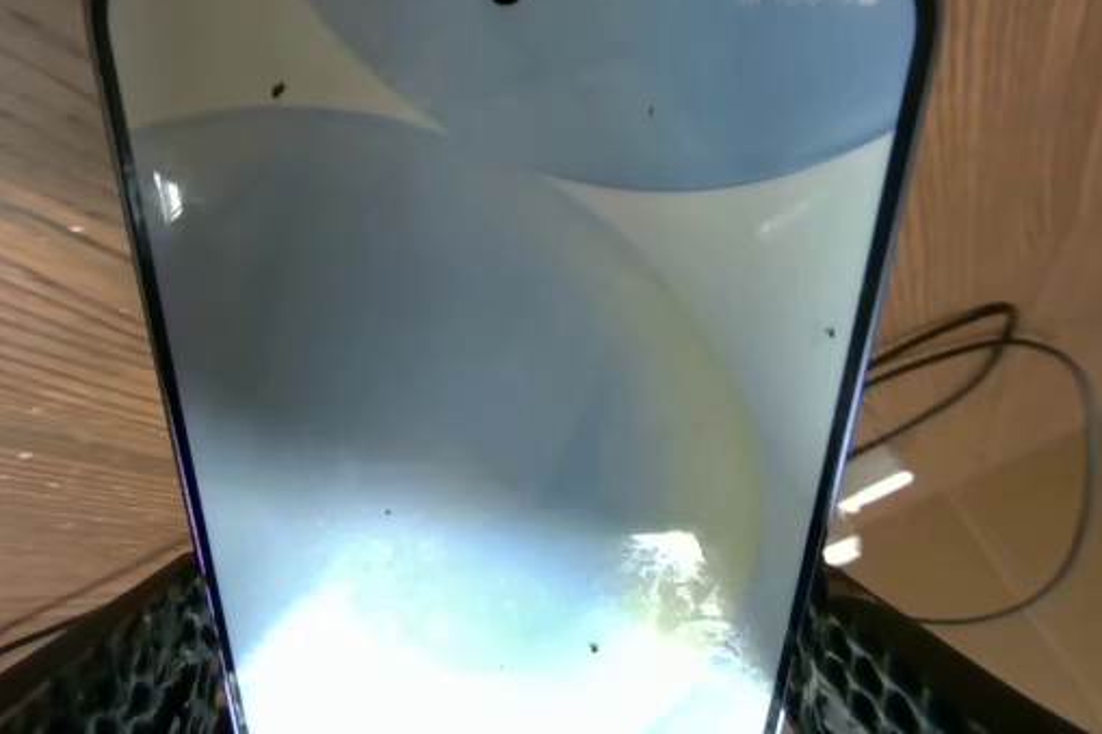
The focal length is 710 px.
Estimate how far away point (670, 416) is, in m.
0.07
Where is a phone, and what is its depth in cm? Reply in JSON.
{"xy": [514, 180], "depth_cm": 6.7}
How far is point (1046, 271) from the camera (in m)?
0.34
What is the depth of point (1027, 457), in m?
0.80
